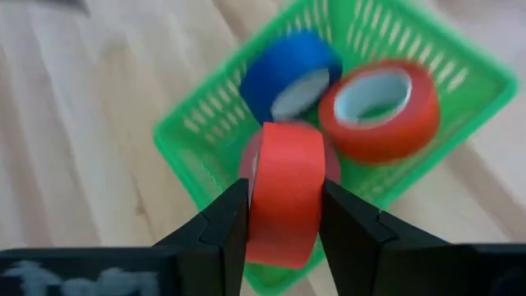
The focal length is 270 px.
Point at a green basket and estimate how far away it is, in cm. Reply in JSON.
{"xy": [373, 29], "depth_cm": 16.4}
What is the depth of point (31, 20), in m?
0.31
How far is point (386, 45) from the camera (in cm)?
16.2
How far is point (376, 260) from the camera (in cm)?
6.5
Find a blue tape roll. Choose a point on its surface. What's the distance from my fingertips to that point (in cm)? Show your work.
Where the fingertips would meet: at (287, 192), depth ≈ 10.9 cm
Blue tape roll: at (294, 70), depth ≈ 14.7 cm
Ahead = object depth - fingertip depth = 14.7 - 10.9 = 3.8 cm
Right of the fingertips ≈ 0.7 cm
Down from the fingertips ≈ -6.0 cm
Total distance = √(ahead² + right² + down²) = √(3.8² + 0.7² + (-6.0)²) = 7.1 cm
